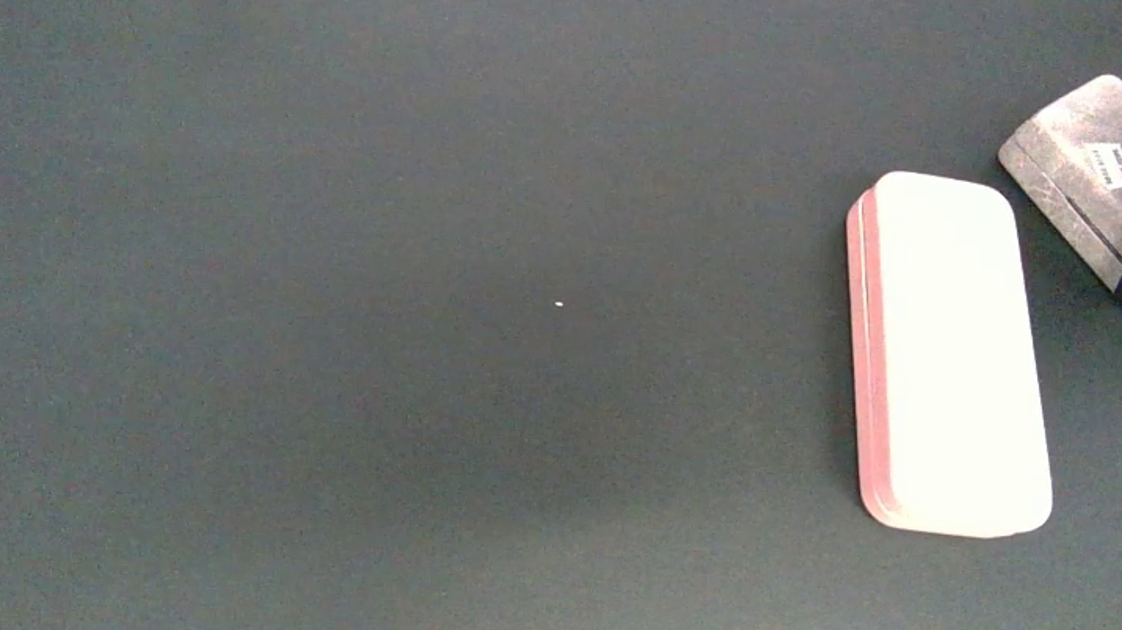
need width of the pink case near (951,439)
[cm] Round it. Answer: It measures about 7 centimeters.
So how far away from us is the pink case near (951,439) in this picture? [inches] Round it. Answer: Roughly 11 inches from the viewpoint.
